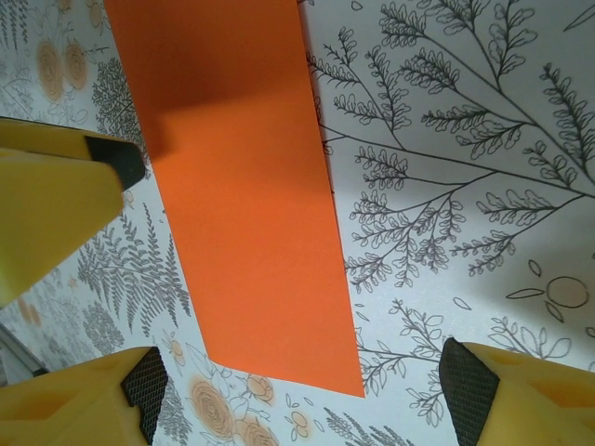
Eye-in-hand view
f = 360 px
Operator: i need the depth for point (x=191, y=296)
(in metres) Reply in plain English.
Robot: The estimated depth of point (x=191, y=296) from the camera is 0.206 m.
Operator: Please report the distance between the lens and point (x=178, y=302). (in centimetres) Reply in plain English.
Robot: From the lens, point (x=178, y=302) is about 21.6 cm away.
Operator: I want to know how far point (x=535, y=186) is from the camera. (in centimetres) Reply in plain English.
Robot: The z-distance from the camera to point (x=535, y=186) is 9.4 cm.
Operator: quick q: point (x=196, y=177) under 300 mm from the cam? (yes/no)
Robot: Yes
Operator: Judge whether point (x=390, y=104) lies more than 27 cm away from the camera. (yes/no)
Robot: No
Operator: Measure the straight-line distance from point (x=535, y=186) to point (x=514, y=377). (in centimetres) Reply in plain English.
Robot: The real-world distance between point (x=535, y=186) and point (x=514, y=377) is approximately 5.1 cm.
